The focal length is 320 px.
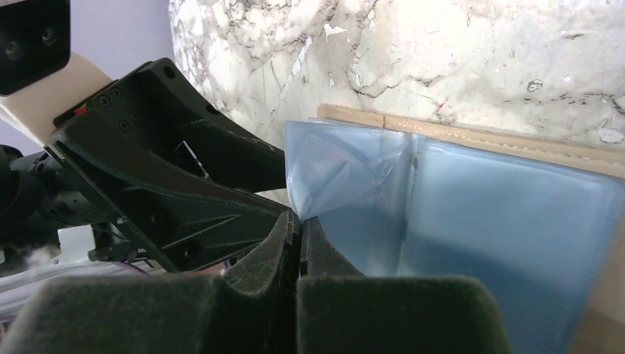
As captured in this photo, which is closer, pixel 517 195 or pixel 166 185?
pixel 517 195

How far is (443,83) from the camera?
4.70 inches

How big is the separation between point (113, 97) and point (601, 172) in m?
0.208

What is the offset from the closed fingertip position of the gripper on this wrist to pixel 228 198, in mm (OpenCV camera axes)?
(-39, -9, 14)

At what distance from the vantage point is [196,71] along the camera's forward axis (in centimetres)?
44.5

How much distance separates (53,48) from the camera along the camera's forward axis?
0.153 m

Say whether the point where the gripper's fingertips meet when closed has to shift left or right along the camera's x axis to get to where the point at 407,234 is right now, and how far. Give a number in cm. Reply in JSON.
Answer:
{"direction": "right", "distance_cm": 4.6}

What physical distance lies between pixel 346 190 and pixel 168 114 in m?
0.127

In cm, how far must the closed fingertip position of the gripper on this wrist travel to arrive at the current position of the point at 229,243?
5.7

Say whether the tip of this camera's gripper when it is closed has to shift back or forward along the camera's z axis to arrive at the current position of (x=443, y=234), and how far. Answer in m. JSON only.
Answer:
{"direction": "back", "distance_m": 0.026}

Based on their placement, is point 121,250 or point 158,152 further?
point 121,250

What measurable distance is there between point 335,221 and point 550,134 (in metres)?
0.082

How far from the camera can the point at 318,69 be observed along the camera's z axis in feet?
0.618

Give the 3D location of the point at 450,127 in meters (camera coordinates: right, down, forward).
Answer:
(0.052, -0.019, 0.121)

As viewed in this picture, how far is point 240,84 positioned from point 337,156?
202mm

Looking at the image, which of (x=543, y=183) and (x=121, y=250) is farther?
(x=121, y=250)

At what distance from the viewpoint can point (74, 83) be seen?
165mm

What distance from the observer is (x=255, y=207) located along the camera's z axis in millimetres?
165

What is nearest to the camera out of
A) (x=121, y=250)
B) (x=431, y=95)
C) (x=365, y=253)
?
(x=431, y=95)

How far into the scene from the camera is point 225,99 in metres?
0.354

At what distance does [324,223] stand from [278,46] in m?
0.146

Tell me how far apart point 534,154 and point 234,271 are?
95 millimetres

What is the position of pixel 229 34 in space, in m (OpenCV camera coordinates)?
(-0.081, -0.138, 0.305)

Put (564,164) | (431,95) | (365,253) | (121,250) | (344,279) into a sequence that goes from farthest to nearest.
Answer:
(121,250) → (365,253) → (431,95) → (564,164) → (344,279)

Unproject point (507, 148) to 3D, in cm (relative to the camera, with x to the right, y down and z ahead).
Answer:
(6.3, -1.0, 10.4)

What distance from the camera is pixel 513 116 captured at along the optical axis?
10.1cm

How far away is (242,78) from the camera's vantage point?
297 mm
